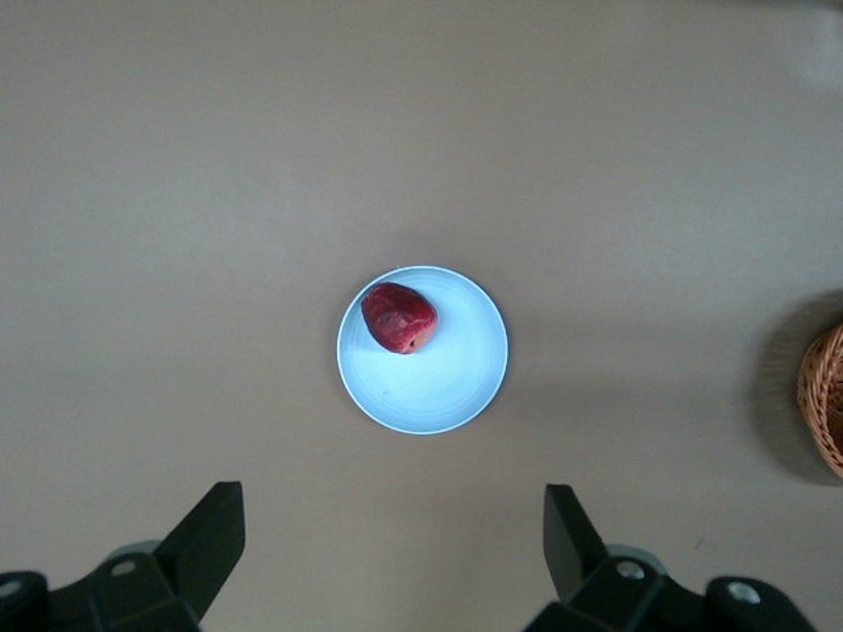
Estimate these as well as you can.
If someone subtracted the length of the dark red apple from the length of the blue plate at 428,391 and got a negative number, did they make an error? Yes
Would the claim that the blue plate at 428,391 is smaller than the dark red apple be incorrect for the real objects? Yes
